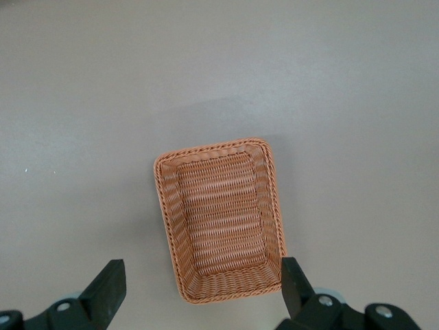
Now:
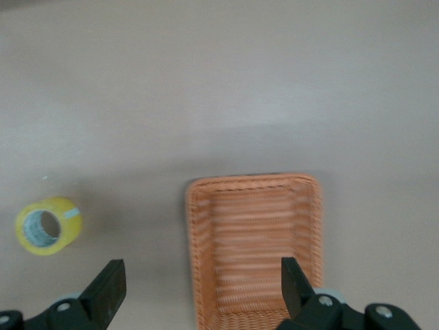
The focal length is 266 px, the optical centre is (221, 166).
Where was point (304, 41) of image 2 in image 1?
[244, 17]
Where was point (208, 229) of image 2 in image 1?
[179, 199]
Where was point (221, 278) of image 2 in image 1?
[197, 243]
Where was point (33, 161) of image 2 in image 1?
[13, 156]
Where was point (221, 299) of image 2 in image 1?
[200, 262]
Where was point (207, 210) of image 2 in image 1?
[175, 182]
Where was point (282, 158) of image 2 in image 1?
[238, 127]
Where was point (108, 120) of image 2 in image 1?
[76, 111]
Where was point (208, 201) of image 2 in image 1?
[175, 174]
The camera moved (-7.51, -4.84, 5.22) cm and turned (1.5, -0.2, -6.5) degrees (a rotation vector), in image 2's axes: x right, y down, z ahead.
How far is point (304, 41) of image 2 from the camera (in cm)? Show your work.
Same point in image 1: (244, 17)
Lens distortion: small
With the camera's turn undone = (244, 17) rotated by (-1.5, 0.2, 6.5) degrees = (261, 29)
Disparity in x = 261 - 304 = -43 px
Pixels from centre = 261 - 221 = 40 px
Depth = (focal length * move right - pixels from centre * move ahead) / disparity = (266 * (-7.51) - 40 * 5.22) / (-43) = (-1997.66 - 208.8) / (-43) = -2206.46 / (-43) = 51.3 cm
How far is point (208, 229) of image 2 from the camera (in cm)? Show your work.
Same point in image 1: (179, 199)
Lens distortion: small
With the camera's turn undone = (179, 199) rotated by (-1.5, 0.2, 6.5) degrees = (176, 201)
Disparity in x = 176 - 208 = -32 px
Pixels from centre = 176 - 221 = -45 px
Depth = (focal length * move right - pixels from centre * move ahead) / disparity = (266 * (-7.51) - (-45) * 5.22) / (-32) = (-1997.66 - (-234.9)) / (-32) = -1762.76 / (-32) = 55.1 cm
